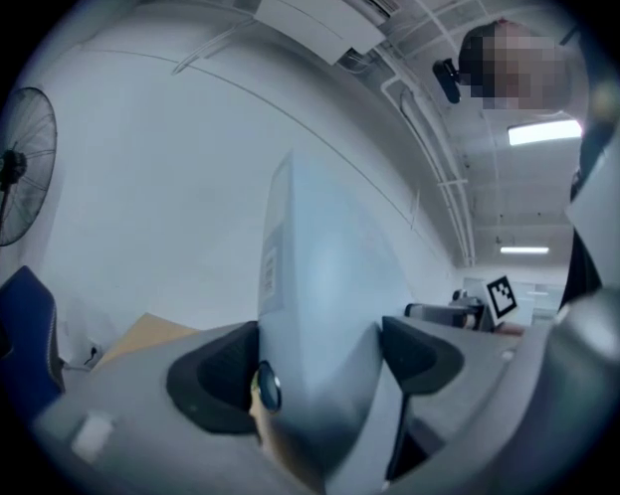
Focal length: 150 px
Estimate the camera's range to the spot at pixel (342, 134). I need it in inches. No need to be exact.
41
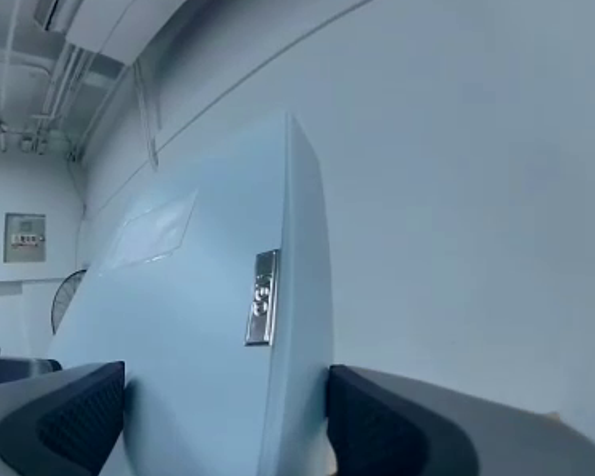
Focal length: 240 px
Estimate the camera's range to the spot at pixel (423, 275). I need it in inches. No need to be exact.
26
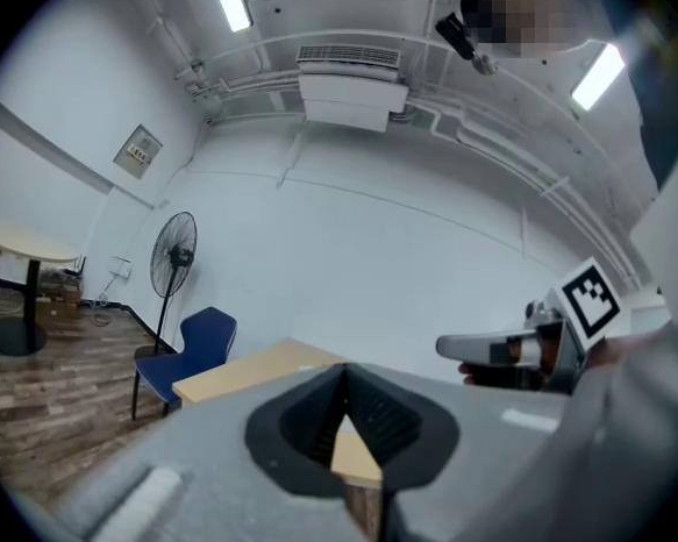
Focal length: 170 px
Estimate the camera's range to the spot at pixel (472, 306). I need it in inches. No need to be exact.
48
